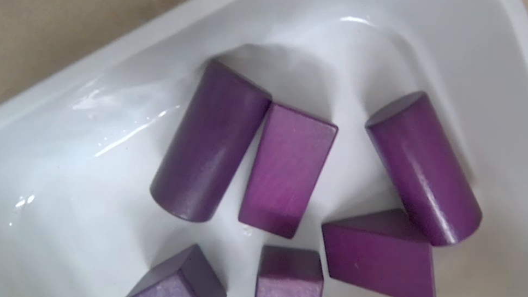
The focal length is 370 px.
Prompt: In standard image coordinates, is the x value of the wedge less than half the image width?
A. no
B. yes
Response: A.

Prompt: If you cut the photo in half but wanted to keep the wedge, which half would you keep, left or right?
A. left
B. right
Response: B.

